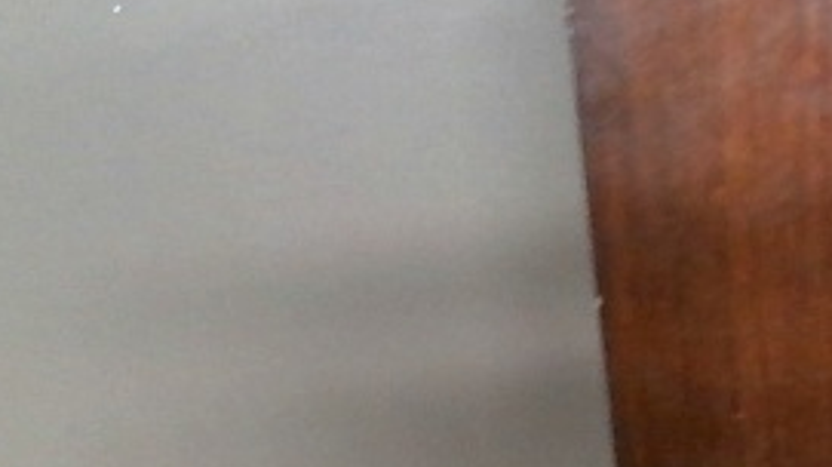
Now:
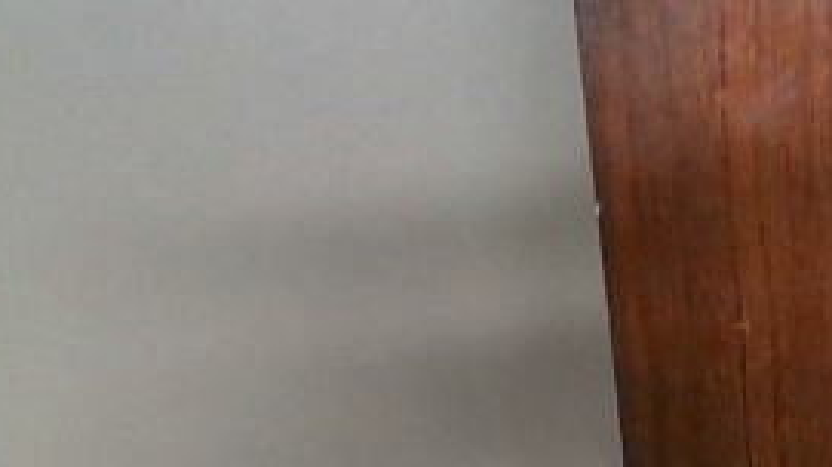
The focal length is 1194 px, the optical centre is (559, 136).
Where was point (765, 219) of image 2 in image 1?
[762, 313]
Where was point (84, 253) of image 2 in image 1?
[89, 330]
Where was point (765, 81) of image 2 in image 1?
[761, 179]
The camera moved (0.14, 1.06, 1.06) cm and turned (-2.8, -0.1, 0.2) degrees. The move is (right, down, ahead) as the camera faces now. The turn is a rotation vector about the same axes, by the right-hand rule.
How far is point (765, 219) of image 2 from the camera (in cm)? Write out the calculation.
Same point in image 1: (762, 313)
Lens distortion: small
With the camera's turn undone = (762, 313) rotated by (2.8, 0.1, -0.2) degrees = (763, 253)
Shift in y = 253 - 219 = 34 px
Pixels from centre = 253 - 136 = 117 px
Depth = (focal length × move down - pixels from centre × move ahead) / shift = (1194 × 1.06 - 117 × 1.06) / 34 = (1265.64 - 124.02) / 34 = 1141.62 / 34 = 33.6 cm
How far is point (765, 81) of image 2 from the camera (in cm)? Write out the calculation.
Same point in image 1: (761, 179)
Lens distortion: small
With the camera's turn undone = (761, 179) rotated by (2.8, 0.1, -0.2) degrees = (763, 120)
Shift in y = 120 - 81 = 39 px
Pixels from centre = 120 - 136 = -16 px
Depth = (focal length × move down - pixels from centre × move ahead) / shift = (1194 × 1.06 - (-16) × 1.06) / 39 = (1265.64 - (-16.96)) / 39 = 1282.6 / 39 = 32.9 cm
